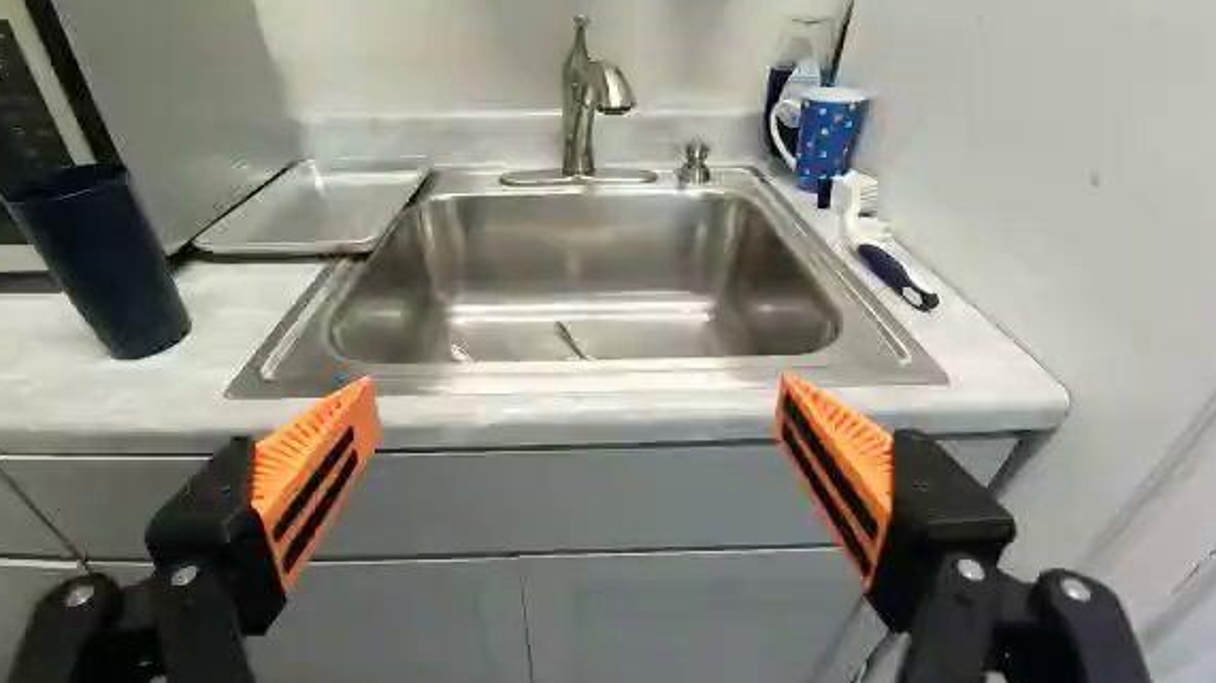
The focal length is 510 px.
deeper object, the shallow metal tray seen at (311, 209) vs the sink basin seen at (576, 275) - the sink basin
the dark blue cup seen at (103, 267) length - 18.1 cm
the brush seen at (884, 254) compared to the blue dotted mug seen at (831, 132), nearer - the brush
